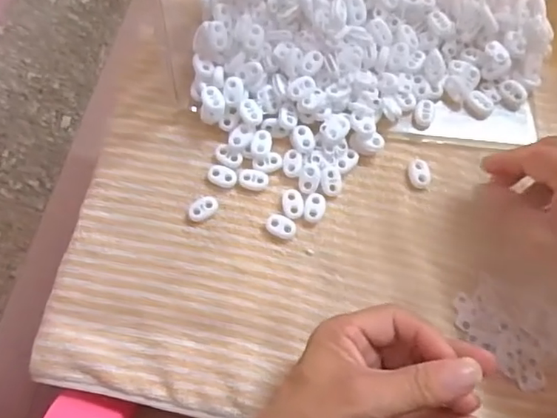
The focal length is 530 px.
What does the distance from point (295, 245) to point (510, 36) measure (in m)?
0.23

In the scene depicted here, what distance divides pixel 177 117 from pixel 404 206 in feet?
0.62

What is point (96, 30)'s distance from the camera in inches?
40.04

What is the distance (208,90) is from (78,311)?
18.4 cm

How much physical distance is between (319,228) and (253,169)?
0.07 metres

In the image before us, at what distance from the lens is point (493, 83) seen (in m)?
0.42

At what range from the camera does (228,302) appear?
37.2 cm

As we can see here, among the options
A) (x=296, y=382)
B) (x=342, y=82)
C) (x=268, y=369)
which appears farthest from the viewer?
(x=342, y=82)

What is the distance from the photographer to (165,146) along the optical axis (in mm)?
411

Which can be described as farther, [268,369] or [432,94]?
[432,94]

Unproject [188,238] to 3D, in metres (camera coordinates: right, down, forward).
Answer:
(-0.067, 0.021, 0.389)

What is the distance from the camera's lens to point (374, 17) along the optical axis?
16.31 inches

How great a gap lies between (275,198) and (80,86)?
76.6 centimetres

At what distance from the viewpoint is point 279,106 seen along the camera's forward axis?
0.41 m

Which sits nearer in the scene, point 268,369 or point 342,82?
point 268,369

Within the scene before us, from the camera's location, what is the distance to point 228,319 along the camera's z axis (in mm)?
368

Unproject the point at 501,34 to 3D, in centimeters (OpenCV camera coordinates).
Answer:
(17.3, -13.7, 41.9)

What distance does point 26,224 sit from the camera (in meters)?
0.96

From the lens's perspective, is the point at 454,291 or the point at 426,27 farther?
the point at 426,27

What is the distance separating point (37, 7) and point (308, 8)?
2.862 feet

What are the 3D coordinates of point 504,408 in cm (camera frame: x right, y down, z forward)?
(14.3, 12.6, 35.4)

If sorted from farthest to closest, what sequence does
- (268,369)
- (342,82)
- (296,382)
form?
(342,82) > (268,369) > (296,382)

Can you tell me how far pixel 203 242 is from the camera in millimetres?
389
